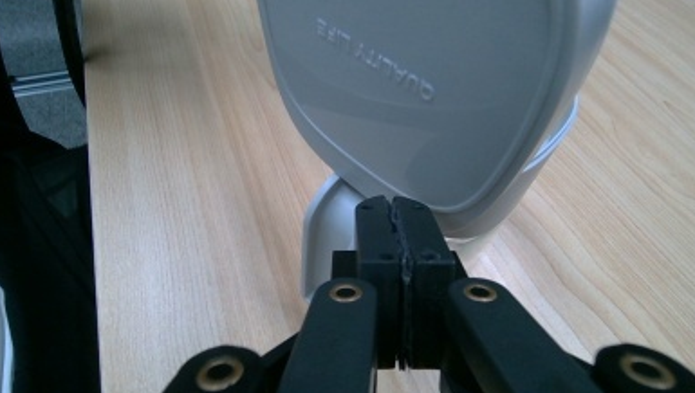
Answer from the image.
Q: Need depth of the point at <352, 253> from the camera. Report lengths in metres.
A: About 0.097 m.
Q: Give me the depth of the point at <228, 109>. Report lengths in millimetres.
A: 278 mm, roughly.
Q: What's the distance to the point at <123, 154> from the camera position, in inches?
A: Close to 9.8 in.
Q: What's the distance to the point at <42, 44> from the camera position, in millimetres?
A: About 1261 mm.
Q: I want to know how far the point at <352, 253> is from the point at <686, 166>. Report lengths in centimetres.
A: Just about 29.7 cm.
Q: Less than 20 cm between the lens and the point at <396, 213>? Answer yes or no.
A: yes
